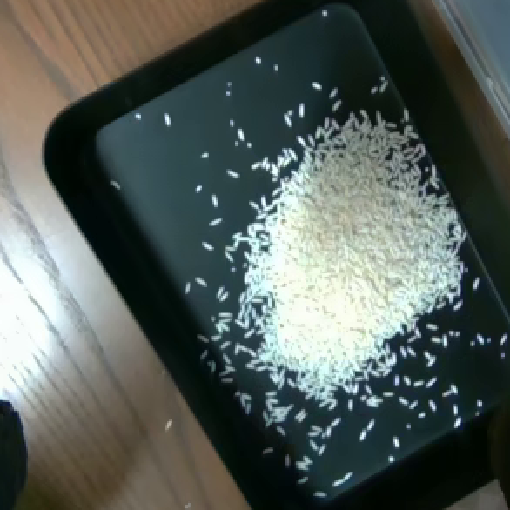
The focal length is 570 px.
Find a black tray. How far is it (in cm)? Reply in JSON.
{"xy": [333, 30], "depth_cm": 30.0}
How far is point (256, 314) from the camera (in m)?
0.313
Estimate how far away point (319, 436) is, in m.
0.325
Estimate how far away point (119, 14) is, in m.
0.291
